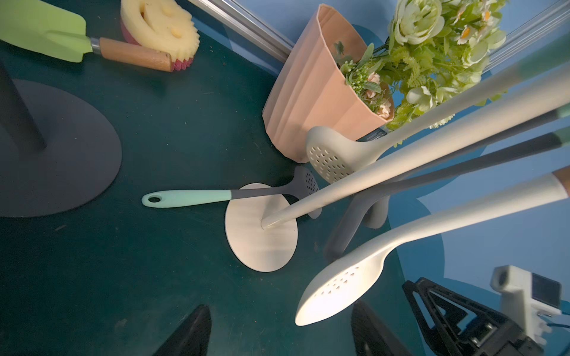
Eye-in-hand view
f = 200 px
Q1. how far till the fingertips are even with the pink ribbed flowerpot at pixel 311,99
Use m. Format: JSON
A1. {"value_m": 0.257}

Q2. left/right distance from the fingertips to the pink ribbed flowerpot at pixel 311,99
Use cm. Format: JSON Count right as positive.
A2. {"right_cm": 4.5}

